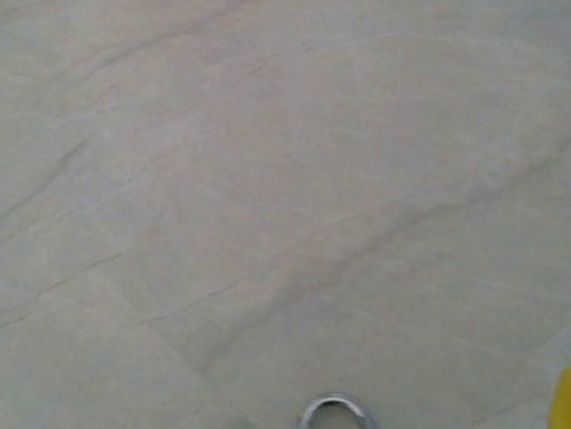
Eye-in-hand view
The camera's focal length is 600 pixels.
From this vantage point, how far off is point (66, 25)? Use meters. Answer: Depth: 0.33 m.
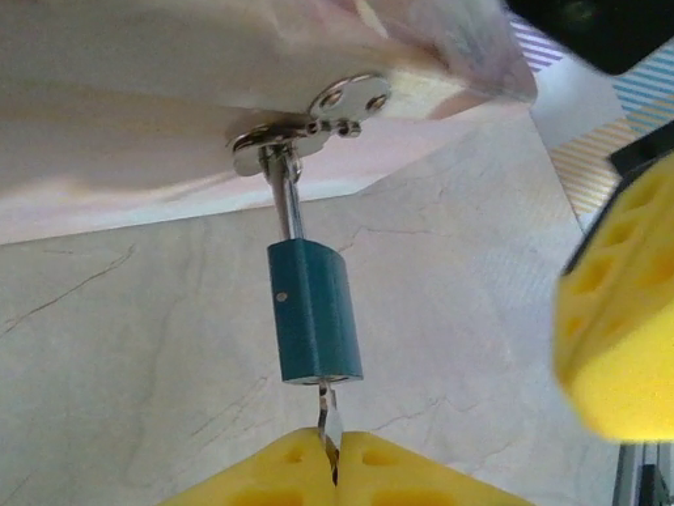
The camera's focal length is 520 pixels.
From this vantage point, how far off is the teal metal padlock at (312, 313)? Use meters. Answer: Depth: 0.09 m.
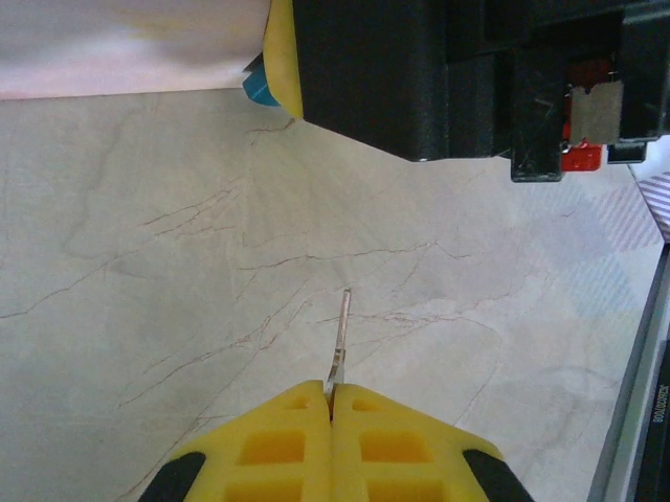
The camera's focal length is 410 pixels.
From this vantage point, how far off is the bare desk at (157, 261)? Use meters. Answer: Depth: 0.12 m.
